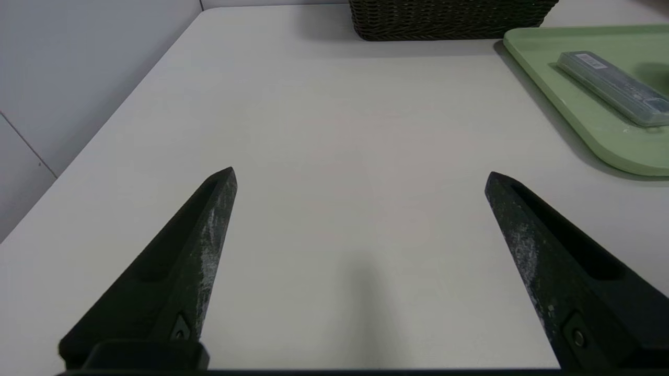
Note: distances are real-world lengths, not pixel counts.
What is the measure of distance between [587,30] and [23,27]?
0.58 meters

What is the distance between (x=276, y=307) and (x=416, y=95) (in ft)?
0.80

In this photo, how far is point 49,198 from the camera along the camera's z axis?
0.811ft

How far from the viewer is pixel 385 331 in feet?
0.56

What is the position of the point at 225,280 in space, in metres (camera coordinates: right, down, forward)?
(-0.063, 0.052, 0.194)

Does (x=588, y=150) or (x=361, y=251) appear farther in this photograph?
(x=588, y=150)

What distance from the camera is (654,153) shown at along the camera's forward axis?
0.26 meters

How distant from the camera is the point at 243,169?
0.26 metres

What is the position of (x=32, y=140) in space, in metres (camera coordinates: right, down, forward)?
(-0.235, -0.039, 0.260)

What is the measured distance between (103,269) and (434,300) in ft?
0.64

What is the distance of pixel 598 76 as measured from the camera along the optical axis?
0.32 m

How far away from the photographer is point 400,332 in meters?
0.17

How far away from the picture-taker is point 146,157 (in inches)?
10.90

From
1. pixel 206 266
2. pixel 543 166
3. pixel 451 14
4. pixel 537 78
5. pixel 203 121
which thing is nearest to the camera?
pixel 206 266

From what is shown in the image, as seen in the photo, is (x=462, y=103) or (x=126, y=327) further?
(x=462, y=103)

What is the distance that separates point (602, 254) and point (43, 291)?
0.861 ft

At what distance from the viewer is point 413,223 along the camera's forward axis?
0.22 meters

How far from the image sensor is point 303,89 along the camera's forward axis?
1.144ft

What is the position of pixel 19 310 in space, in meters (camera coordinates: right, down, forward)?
(-0.174, 0.067, 0.185)

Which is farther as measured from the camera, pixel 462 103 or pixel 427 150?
pixel 462 103

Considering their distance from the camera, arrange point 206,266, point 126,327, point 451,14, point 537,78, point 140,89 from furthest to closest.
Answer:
point 451,14, point 140,89, point 537,78, point 206,266, point 126,327

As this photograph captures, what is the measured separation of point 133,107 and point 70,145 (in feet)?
0.22

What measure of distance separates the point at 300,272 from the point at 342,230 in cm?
3.9
